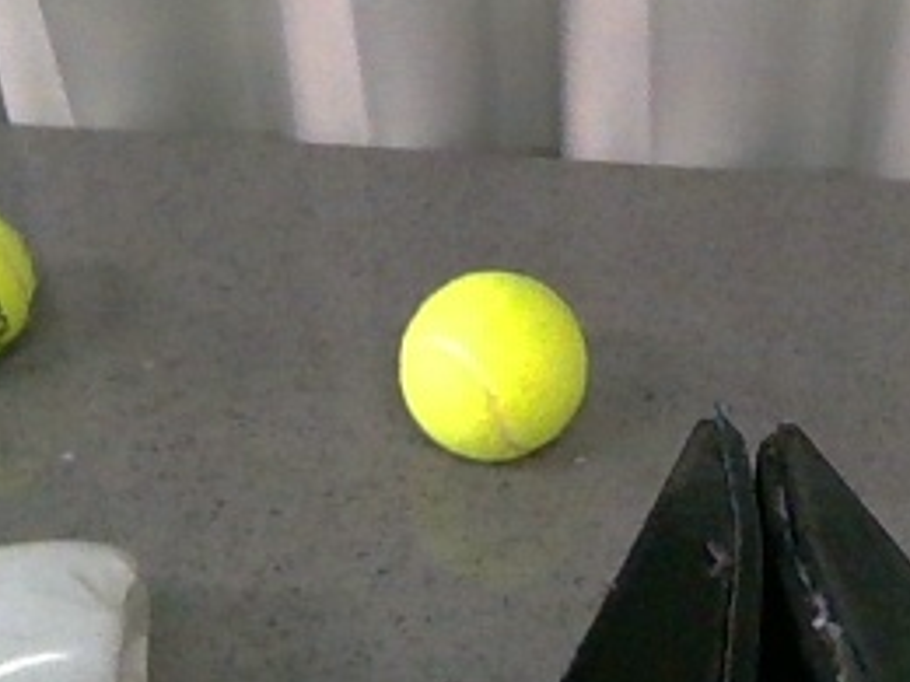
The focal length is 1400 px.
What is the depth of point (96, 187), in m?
0.685
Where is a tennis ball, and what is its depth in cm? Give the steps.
Location: (488, 344)
Edge pixels: (493, 271), (493, 459)
Size in the image = 459 - 271 = 188 px
Real size ~ 6.7 cm
Distance from the camera = focal length * real size / size in the image = 1400 * 6.7 / 188 = 49.9 cm
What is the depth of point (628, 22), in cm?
67.1
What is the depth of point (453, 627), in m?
0.449
